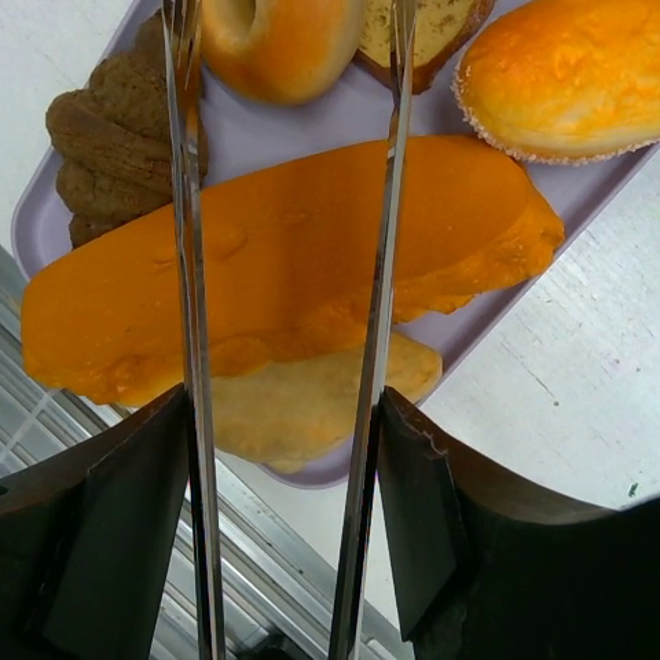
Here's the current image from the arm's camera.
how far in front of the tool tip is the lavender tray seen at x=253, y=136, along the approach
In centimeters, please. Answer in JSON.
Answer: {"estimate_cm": 15.4}
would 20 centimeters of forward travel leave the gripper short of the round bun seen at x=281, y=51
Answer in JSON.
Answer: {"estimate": false}
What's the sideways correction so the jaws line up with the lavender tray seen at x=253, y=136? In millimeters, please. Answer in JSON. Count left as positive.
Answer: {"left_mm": 20}
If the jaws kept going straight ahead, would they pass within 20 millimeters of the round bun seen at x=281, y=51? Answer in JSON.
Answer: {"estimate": false}
